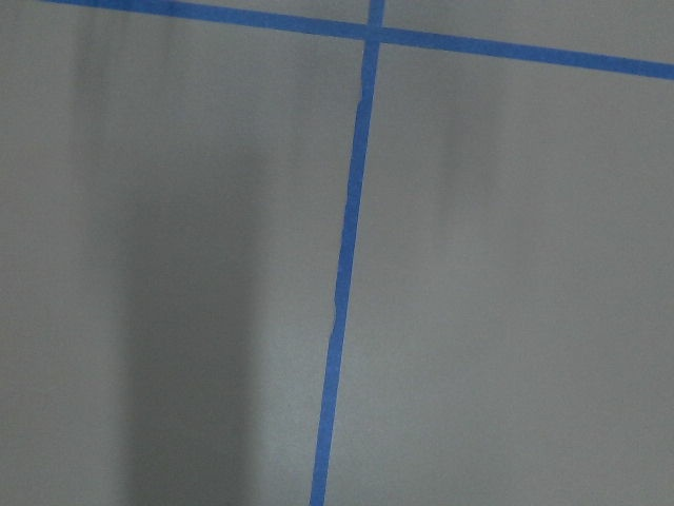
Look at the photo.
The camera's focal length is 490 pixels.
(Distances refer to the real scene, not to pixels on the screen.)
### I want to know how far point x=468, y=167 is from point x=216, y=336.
about 20.5 cm

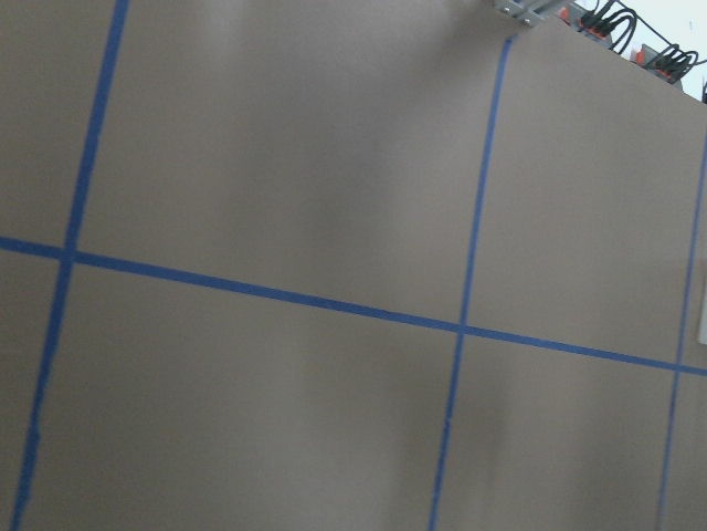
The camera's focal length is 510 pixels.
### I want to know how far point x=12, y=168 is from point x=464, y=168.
about 39.6 cm

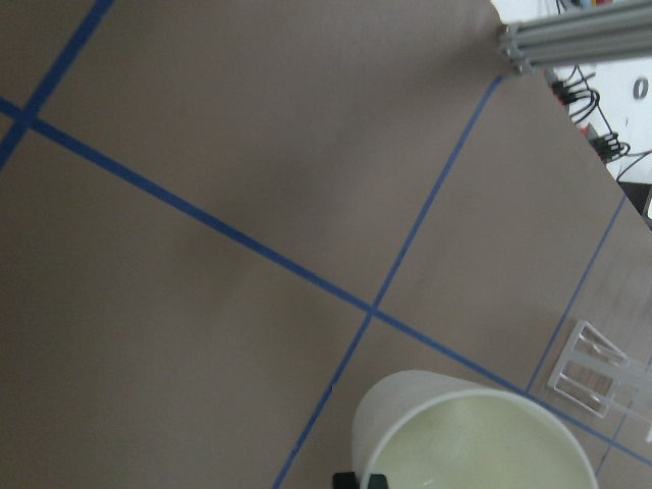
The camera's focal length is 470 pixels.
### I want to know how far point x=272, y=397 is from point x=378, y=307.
about 17.0 cm

